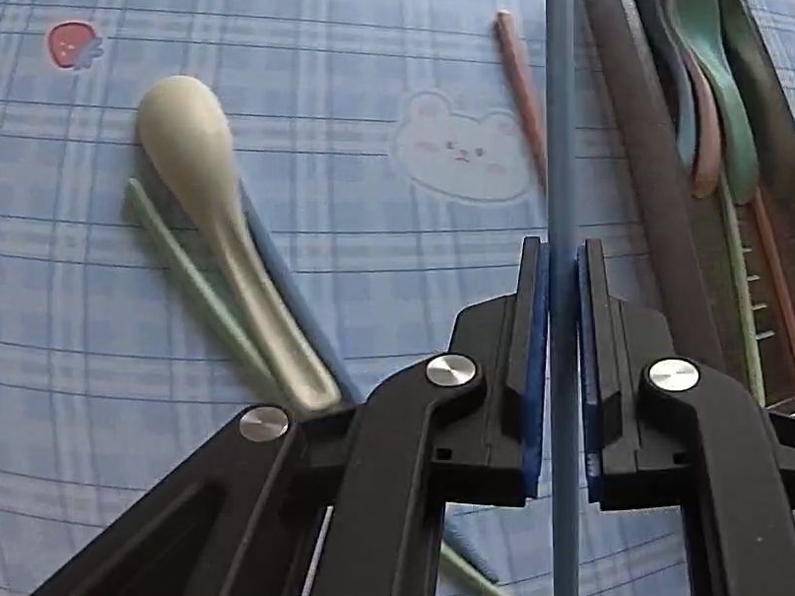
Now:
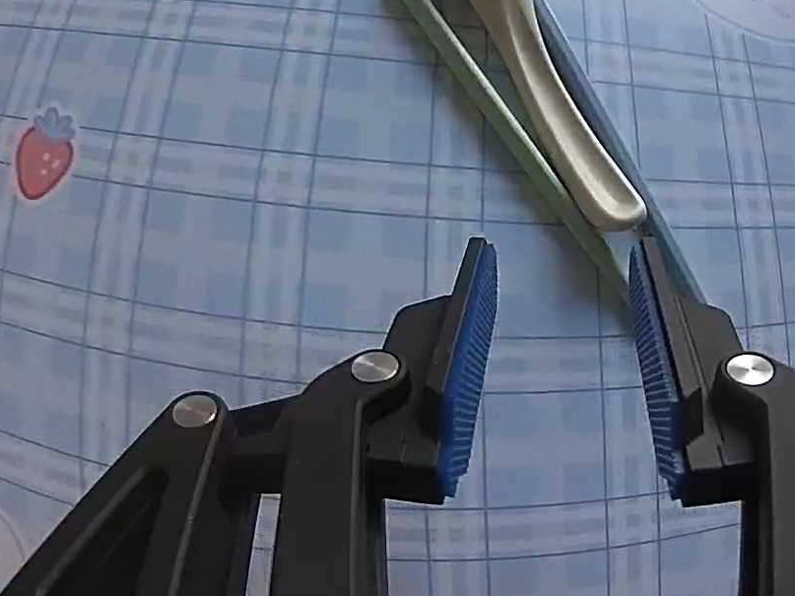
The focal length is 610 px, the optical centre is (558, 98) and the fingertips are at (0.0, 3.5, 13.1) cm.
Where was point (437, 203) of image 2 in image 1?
[179, 390]
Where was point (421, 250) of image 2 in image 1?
[171, 427]
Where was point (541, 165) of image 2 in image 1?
[252, 357]
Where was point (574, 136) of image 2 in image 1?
[278, 331]
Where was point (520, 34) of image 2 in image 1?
[228, 239]
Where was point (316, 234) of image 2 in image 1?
[96, 416]
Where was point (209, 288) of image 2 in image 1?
[32, 457]
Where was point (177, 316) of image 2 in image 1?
[15, 479]
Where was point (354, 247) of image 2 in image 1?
[123, 426]
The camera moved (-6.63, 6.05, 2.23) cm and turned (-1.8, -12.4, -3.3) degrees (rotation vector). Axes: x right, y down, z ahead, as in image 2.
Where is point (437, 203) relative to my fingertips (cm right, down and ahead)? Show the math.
Same point in image 1: (179, 390)
Lens distortion: too large to triangulate
Depth ≈ 17.4 cm
Right of the camera = (x − centre x) × depth ÷ focal length = (437 − 558) × 17.4 ÷ 610 = -3.5 cm
Down from the camera = (y − centre y) × depth ÷ focal length = (203 − 98) × 17.4 ÷ 610 = 3.0 cm
Offset = (right, down, depth) − fingertips = (-3.5, 3.0, 17.4) − (0.0, 3.5, 13.1) = (-3.5, -0.5, 4.3) cm
Between the fingers? no
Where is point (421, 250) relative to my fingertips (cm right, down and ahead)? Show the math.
Same point in image 1: (171, 427)
Lens distortion: too large to triangulate
Depth ≈ 16.6 cm
Right of the camera ≈ -3.9 cm
Down from the camera ≈ 4.3 cm
Offset = (right, down, depth) − fingertips = (-3.9, 4.3, 16.6) − (0.0, 3.5, 13.1) = (-3.9, 0.8, 3.5) cm
Between the fingers? no
